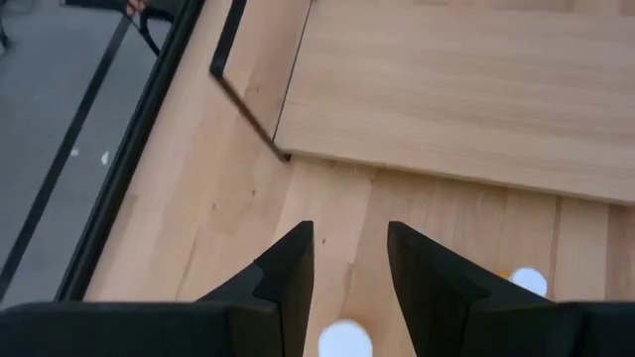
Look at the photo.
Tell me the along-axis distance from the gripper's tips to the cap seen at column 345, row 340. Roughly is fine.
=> Approximately 4 inches
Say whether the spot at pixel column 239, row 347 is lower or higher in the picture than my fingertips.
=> Lower
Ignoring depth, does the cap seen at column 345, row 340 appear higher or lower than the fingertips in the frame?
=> Lower
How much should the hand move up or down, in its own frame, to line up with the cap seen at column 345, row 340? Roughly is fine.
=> Down: 6 inches
